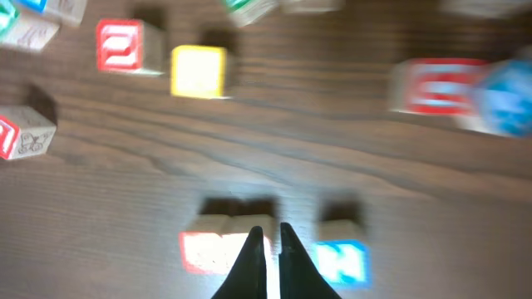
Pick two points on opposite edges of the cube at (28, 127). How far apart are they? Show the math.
True size ≈ 4.0 cm
Opposite edges: (28, 107), (28, 156)
Size in pixels = 156 - 107 = 49 px
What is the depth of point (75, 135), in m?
0.222
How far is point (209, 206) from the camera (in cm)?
21.4
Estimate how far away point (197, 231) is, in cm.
19.0
